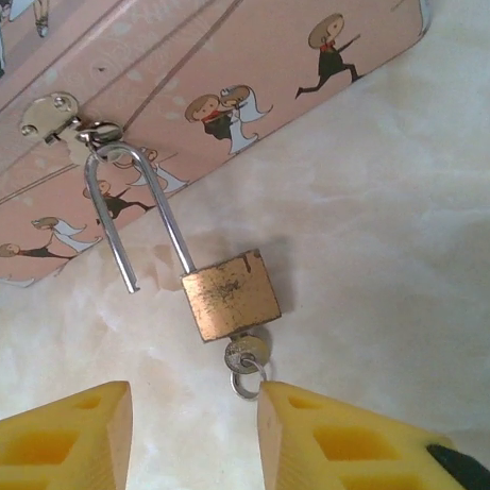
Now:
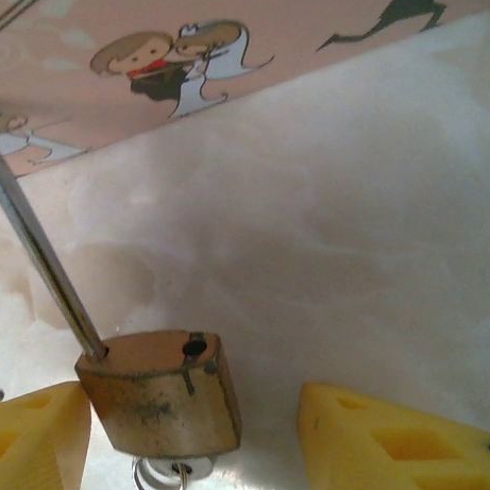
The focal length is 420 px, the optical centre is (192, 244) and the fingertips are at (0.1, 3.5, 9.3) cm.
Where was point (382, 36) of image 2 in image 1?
[329, 86]
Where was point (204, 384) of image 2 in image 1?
[255, 264]
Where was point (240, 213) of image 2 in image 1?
[275, 195]
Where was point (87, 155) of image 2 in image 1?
[187, 188]
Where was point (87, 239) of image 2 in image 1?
[190, 232]
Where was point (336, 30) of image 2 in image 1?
[299, 85]
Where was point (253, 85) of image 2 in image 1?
[269, 126]
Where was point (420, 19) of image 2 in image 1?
[344, 74]
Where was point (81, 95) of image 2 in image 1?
[182, 135]
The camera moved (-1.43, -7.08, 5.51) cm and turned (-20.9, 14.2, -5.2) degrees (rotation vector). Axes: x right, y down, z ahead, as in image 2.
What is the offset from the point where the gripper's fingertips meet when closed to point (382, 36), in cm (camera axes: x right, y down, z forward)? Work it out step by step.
Same point in image 1: (329, 86)
Lens distortion: small
With the camera's turn undone = (329, 86) rotated by (20.9, -14.2, 5.2) degrees = (261, -98)
Shift in y = -98 − 36 = -134 px
Pixels from centre = -98 − 244 = -342 px
Depth = (focal length × move down − pixels from centre × move ahead) / shift = (420 × (-7.08) − (-342) × 5.51) / (-134) = (-2973.6 − (-1884.42)) / (-134) = -1089.18 / (-134) = 8.1 cm
Right of the camera = (x − centre x) × depth / focal length = (382 − 192) × 8.1 / 420 = 3.7 cm
Down from the camera = (y − centre y) × depth / focal length = (36 − 244) × 8.1 / 420 = -4.0 cm
From the fingertips = (right, down, depth) − fingertips = (3.7, -4.0, 8.1) − (0.1, 3.5, 9.3) = (3.6, -7.5, -1.2) cm
Would the fingertips close on that exact spot? no
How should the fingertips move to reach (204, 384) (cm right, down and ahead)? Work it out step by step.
Same point in image 1: (255, 264)
Lens distortion: small
With the camera's turn undone = (255, 264) rotated by (20.9, -14.2, 5.2) degrees = (155, 107)
Shift in y = 107 − 384 = -277 px
Pixels from centre = 107 − 244 = -137 px
Depth = (focal length × move down − pixels from centre × move ahead) / shift = (420 × (-7.08) − (-137) × 5.51) / (-277) = (-2973.6 − (-754.87)) / (-277) = -2218.73 / (-277) = 8.0 cm
Right of the camera = (x − centre x) × depth / focal length = (204 − 192) × 8.0 / 420 = 0.2 cm
Down from the camera = (y − centre y) × depth / focal length = (384 − 244) × 8.0 / 420 = 2.7 cm
From the fingertips = (right, down, depth) − fingertips = (0.2, 2.7, 8.0) − (0.1, 3.5, 9.3) = (0.1, -0.8, -1.3) cm
Would the fingertips close on that exact spot? maybe
